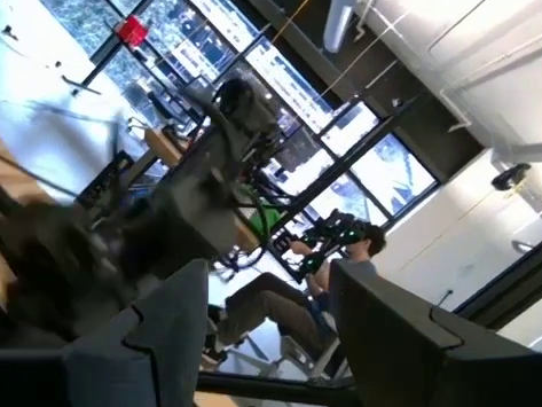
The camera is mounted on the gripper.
(1) What is the distance between the camera and the point at column 442, row 181 in centimeters?
Solution: 460
(2) How far from the camera would you say the point at column 0, row 75 is in centimeters?
Solution: 282
(3) Between the point at column 285, row 240 and the point at column 426, row 174, what's closest to the camera?
Solution: point at column 285, row 240
(4) Which would the camera see as farther away: the point at column 76, row 120 or the point at column 423, row 242?
Solution: point at column 423, row 242
